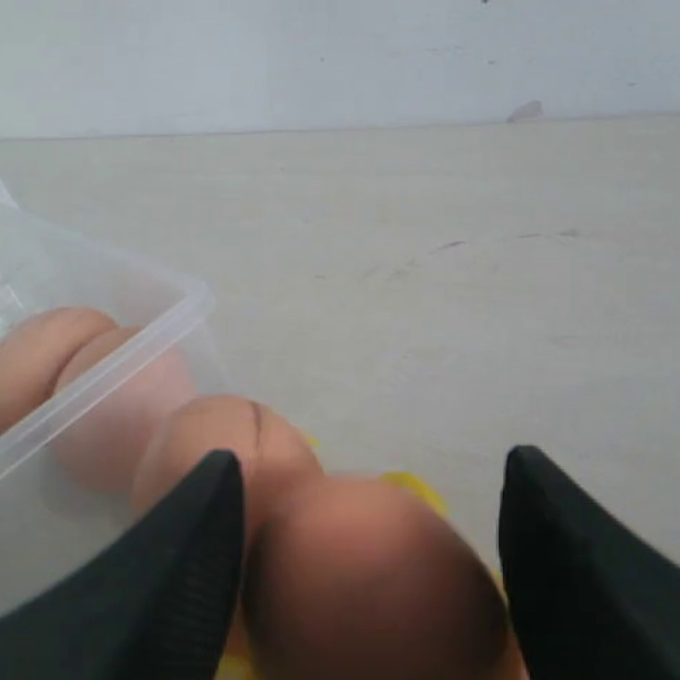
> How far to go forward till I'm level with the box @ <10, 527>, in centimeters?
5.5 centimeters
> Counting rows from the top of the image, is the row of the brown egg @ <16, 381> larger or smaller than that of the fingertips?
smaller
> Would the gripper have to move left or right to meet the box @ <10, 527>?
left
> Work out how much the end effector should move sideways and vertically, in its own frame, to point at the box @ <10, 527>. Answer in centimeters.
left 9.6 centimeters; down 4.8 centimeters
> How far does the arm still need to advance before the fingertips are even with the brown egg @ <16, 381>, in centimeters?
11.5 centimeters
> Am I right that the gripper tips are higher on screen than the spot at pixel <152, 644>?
yes
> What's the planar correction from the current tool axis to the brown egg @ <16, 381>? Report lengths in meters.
left 0.119 meters; down 0.034 meters
